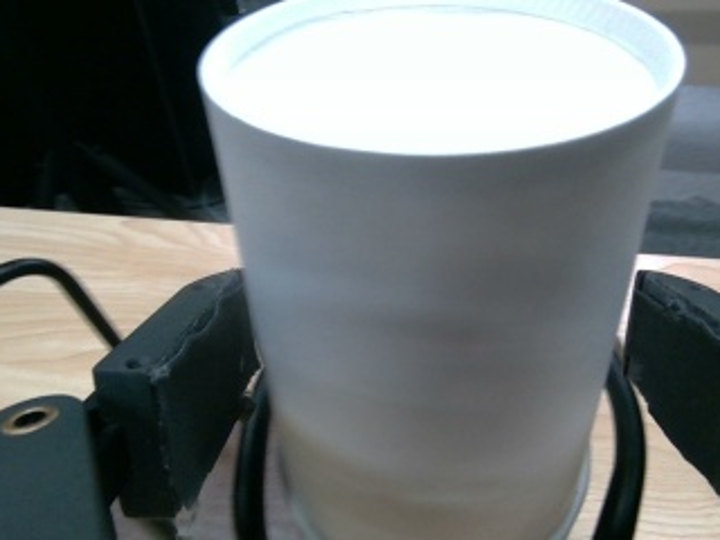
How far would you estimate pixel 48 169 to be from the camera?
1323 mm

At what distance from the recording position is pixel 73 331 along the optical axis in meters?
0.32

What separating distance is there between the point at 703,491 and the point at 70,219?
1.523 feet

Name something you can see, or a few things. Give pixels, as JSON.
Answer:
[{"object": "smooth cup", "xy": [435, 280]}]

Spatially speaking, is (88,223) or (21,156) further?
(21,156)

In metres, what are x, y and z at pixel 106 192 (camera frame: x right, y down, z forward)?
(-0.724, -0.224, 1.465)

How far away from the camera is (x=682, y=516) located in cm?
19.9

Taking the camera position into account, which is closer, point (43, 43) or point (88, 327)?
point (88, 327)

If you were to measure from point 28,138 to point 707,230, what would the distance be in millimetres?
1809

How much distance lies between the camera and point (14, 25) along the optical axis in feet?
3.73

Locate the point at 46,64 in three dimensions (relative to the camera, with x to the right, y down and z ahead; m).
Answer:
(-0.744, -0.491, 1.222)

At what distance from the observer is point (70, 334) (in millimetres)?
323

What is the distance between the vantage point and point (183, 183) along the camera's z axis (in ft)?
4.53

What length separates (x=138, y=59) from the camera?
1.14 metres

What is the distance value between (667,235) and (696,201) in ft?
0.65

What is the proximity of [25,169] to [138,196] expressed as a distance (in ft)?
0.90

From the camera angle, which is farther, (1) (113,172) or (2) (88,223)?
(1) (113,172)

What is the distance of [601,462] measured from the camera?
0.724ft
